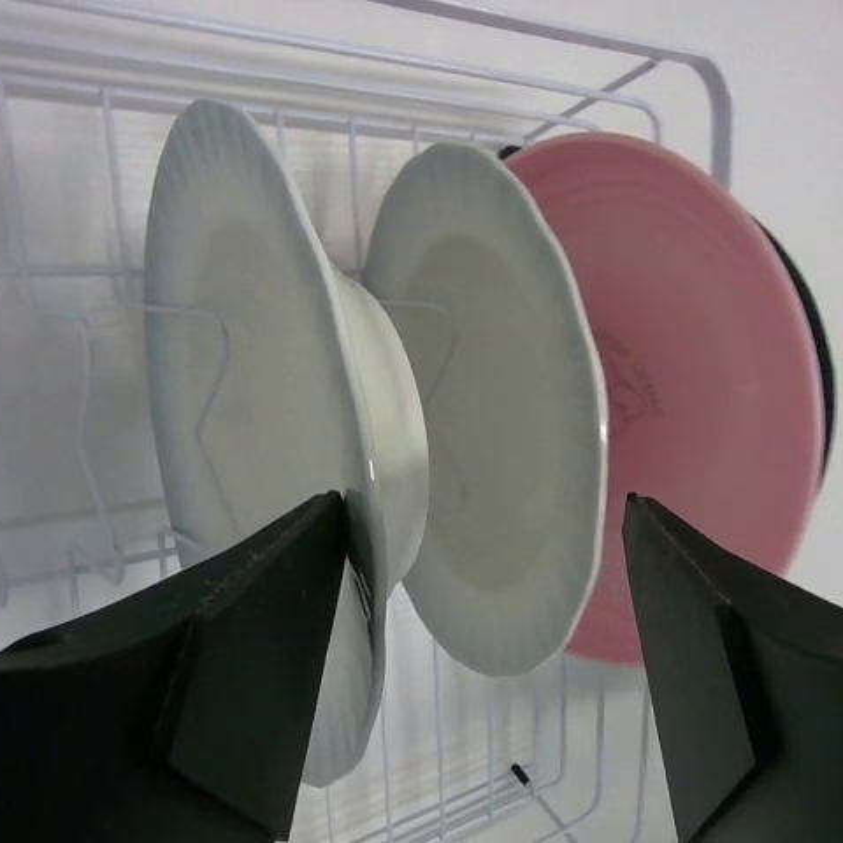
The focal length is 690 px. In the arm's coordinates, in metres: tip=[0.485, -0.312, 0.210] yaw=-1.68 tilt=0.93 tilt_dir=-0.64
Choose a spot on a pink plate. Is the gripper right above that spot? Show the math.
Pink plate: at (701, 353)
Where the gripper would land: (258, 427)
Gap right in the picture: about 0.105 m
Gap up in the picture: about 0.032 m
Picture right, in the arm's axes = (cos(yaw), sin(yaw)) = (cos(-1.68), sin(-1.68)) = (-0.109, -0.994)
Picture up, in the arm's axes = (-sin(yaw), cos(yaw)) = (0.994, -0.109)
Move = gap right * picture right + gap up * picture up = 0.105 * (-0.109, -0.994) + 0.032 * (0.994, -0.109) = (0.020, -0.108) m
Goal = tip + move = (0.485, -0.312) + (0.020, -0.108) = (0.505, -0.420) m
Distance to move = sqrt(0.020^2 + (-0.108)^2) = 0.110 m
Lined up (within 0.02 m)? 0.110 >= 0.02, so no
